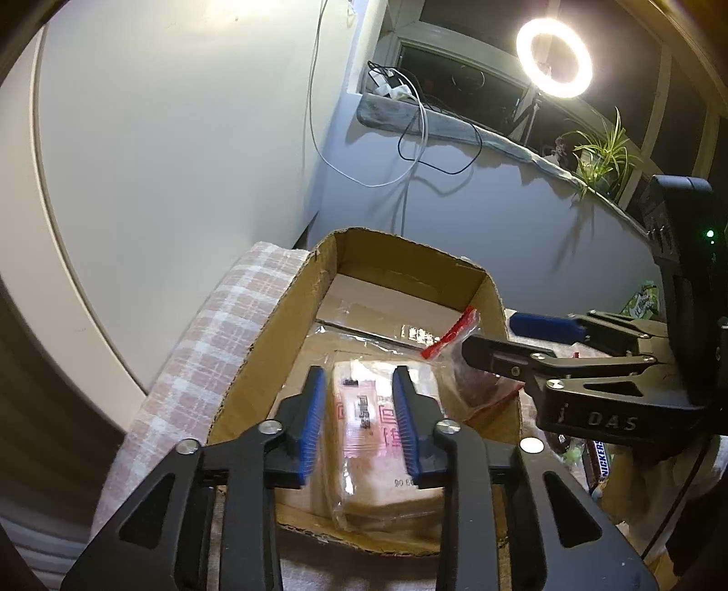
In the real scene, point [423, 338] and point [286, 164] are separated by 317 millimetres, point to point.
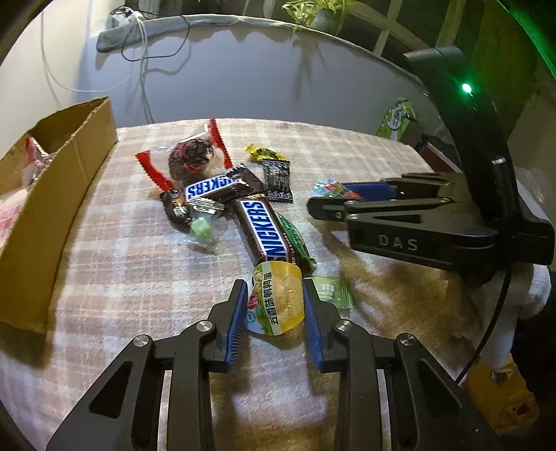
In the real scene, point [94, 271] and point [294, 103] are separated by 740 millimetres, point to point.
